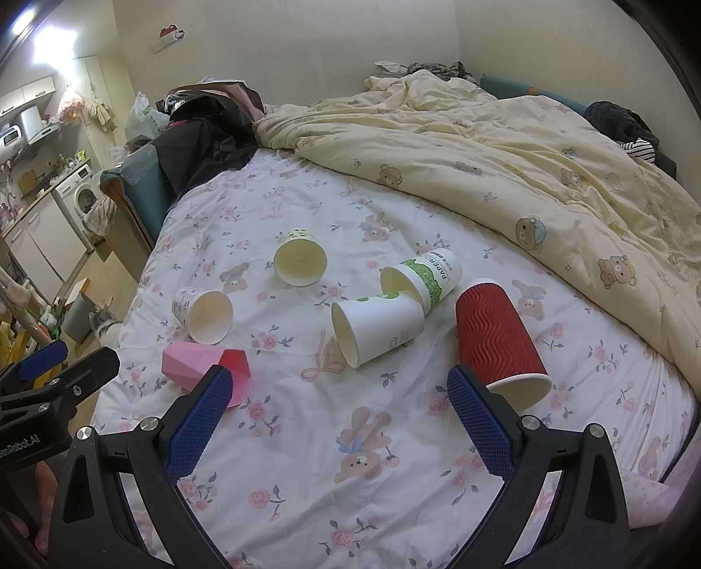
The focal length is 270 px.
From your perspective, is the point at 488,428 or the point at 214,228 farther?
the point at 214,228

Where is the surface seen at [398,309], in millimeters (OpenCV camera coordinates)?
(57, 17, 257)

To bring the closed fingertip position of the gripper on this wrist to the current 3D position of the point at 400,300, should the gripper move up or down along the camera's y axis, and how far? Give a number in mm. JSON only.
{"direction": "up", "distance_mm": 27}

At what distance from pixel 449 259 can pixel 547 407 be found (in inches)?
7.89

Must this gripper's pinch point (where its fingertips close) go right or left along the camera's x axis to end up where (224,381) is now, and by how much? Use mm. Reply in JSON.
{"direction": "left", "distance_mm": 51}

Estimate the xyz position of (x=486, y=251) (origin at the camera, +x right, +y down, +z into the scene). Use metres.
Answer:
(0.212, -0.057, 0.346)

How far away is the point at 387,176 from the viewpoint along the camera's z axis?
1.592 ft

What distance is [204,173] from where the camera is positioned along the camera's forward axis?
0.747 meters

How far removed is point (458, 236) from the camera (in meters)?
0.375

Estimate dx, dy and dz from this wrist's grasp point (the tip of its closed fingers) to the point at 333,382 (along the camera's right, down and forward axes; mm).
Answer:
(-8, 58, 139)

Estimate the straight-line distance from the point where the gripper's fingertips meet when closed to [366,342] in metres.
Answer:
0.112

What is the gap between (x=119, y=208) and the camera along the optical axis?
1.488 feet

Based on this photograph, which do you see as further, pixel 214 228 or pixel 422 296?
pixel 214 228

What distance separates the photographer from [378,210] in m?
0.466

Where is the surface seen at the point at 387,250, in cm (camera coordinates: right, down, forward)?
(7.3, -6.2, 40.2)

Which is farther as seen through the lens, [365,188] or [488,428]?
[365,188]

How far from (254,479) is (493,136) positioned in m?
0.827

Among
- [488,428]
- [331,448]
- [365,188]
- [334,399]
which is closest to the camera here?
[488,428]

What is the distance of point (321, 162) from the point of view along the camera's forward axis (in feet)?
2.056

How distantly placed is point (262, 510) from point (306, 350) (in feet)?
0.603

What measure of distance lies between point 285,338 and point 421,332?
15.8 cm

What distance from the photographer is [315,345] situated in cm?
30.3

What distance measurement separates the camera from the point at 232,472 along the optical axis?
204mm

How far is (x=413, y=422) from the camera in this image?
0.227 m

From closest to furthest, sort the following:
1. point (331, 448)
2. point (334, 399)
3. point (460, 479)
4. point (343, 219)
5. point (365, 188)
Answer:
1. point (460, 479)
2. point (331, 448)
3. point (334, 399)
4. point (343, 219)
5. point (365, 188)

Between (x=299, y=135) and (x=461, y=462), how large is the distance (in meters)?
0.810

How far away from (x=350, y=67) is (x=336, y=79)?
11.8cm
